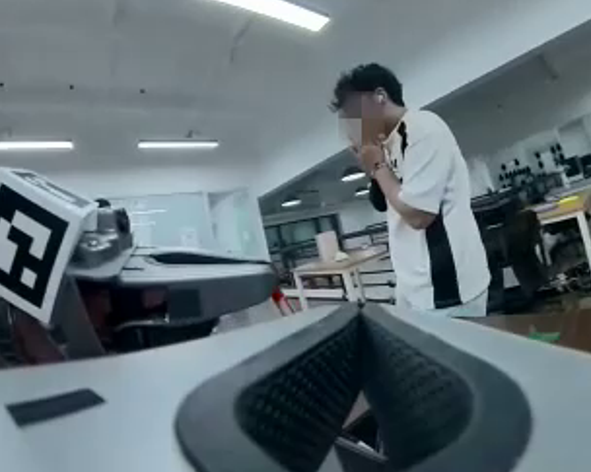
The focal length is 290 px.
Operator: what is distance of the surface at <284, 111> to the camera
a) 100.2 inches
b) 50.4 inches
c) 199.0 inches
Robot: c
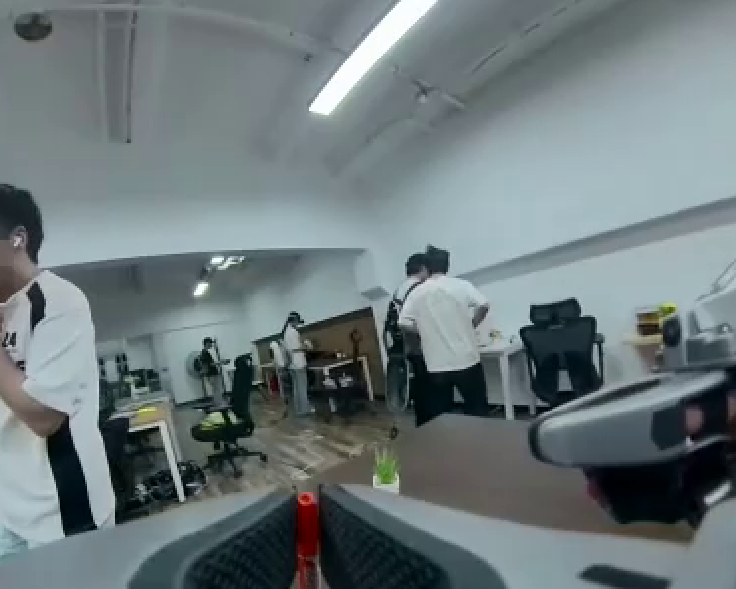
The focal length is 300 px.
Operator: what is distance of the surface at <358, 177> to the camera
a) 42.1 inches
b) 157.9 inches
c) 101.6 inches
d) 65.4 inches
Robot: b
